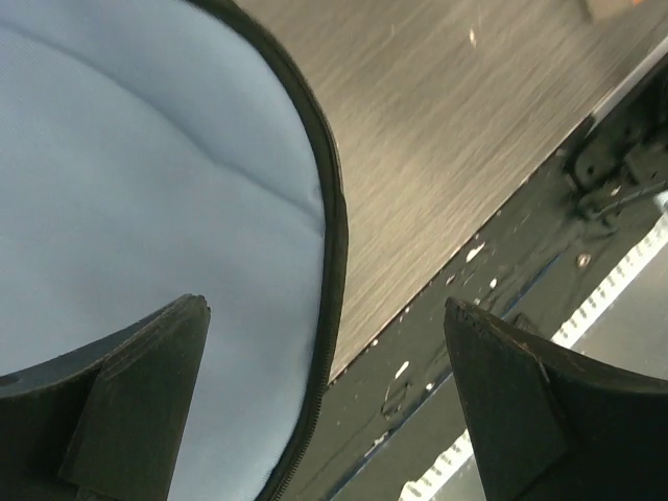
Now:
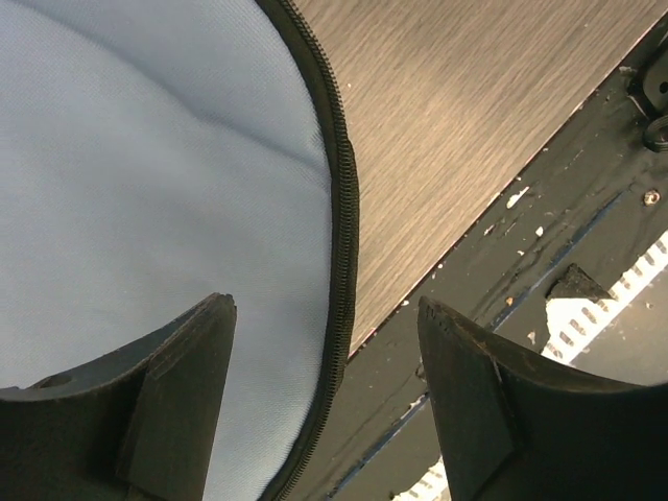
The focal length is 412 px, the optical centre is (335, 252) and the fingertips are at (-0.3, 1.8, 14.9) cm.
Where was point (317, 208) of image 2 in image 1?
[312, 248]
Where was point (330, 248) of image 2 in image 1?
[321, 281]
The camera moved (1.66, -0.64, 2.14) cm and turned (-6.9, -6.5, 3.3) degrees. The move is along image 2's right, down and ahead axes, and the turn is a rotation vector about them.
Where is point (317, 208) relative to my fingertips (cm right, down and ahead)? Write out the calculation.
Same point in image 1: (312, 248)
Lens distortion: small
Without the rotation = (312, 248) rotated by (6.9, 6.5, -3.3) degrees = (357, 198)
Parallax in x = 357 - 317 = 40 px
Pixels from centre = 357 - 335 = 22 px
Depth = (focal length * move right - pixels from centre * move ahead) / parallax = (412 * 1.66 - 22 * 2.14) / 40 = (683.92 - 47.08) / 40 = 636.84 / 40 = 15.9 cm
Right of the camera = (x - centre x) * depth / focal length = (317 - 335) * 15.9 / 412 = -0.7 cm
Down from the camera = (y - centre y) * depth / focal length = (208 - 252) * 15.9 / 412 = -1.7 cm
From the fingertips = (right, down, depth) - fingertips = (-0.7, -1.7, 15.9) - (-0.3, 1.8, 14.9) = (-0.4, -3.5, 1.0) cm
Is that point where the fingertips would close? no
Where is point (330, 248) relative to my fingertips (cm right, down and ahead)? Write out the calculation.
Same point in image 1: (321, 281)
Lens distortion: small
Without the rotation = (321, 281) rotated by (6.9, 6.5, -3.3) degrees = (368, 231)
Parallax in x = 368 - 330 = 38 px
Pixels from centre = 368 - 335 = 33 px
Depth = (focal length * move right - pixels from centre * move ahead) / parallax = (412 * 1.66 - 33 * 2.14) / 38 = (683.92 - 70.62) / 38 = 613.3 / 38 = 16.1 cm
Right of the camera = (x - centre x) * depth / focal length = (330 - 335) * 16.1 / 412 = -0.2 cm
Down from the camera = (y - centre y) * depth / focal length = (248 - 252) * 16.1 / 412 = -0.2 cm
From the fingertips = (right, down, depth) - fingertips = (-0.2, -0.2, 16.1) - (-0.3, 1.8, 14.9) = (0.1, -2.0, 1.2) cm
Is that point where the fingertips would close? no
